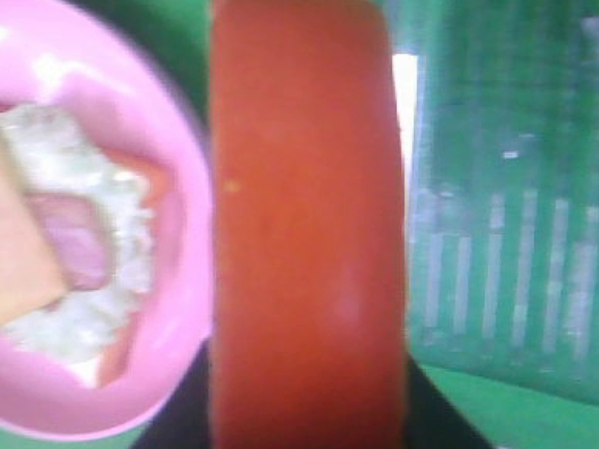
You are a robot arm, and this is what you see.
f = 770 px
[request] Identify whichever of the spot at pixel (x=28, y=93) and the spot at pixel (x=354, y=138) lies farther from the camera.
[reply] The spot at pixel (x=28, y=93)
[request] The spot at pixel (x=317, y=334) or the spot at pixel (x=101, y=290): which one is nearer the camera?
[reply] The spot at pixel (x=317, y=334)
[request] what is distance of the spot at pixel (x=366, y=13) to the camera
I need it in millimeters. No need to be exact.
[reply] 75 mm
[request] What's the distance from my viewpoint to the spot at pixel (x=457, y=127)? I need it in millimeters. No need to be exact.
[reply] 292 mm
